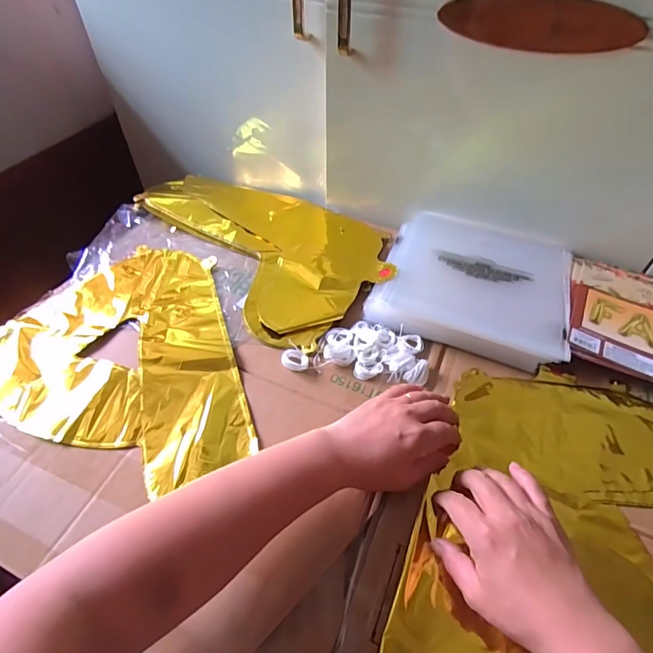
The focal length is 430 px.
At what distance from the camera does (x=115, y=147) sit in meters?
1.101

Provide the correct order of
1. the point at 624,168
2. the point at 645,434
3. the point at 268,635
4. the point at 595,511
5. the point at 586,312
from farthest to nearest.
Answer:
the point at 624,168, the point at 586,312, the point at 645,434, the point at 595,511, the point at 268,635

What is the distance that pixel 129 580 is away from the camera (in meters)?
0.245

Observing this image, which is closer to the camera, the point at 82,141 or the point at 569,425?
the point at 569,425

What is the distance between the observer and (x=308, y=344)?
50.8cm

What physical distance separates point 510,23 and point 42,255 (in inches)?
41.12

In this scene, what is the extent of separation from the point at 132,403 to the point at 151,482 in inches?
3.82

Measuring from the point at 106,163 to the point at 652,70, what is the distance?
44.08 inches

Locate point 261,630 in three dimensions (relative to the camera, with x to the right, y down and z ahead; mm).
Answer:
(-51, 238, 338)

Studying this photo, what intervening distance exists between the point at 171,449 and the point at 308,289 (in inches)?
9.98

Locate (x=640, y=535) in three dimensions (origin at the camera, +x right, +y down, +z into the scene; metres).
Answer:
(0.281, 0.187, 0.387)

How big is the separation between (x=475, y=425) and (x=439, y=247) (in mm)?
255

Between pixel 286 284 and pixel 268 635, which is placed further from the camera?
pixel 286 284

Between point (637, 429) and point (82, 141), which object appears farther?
point (82, 141)

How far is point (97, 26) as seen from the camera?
2.578 ft

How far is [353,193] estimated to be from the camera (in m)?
0.659

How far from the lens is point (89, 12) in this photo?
76.5cm

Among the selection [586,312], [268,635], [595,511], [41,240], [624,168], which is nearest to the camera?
[268,635]

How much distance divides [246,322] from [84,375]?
0.620 feet

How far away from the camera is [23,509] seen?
39.9 cm

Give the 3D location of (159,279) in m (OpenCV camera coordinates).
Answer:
(-0.224, -0.063, 0.580)

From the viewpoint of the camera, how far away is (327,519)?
1.270 ft

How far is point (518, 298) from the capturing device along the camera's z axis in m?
0.529
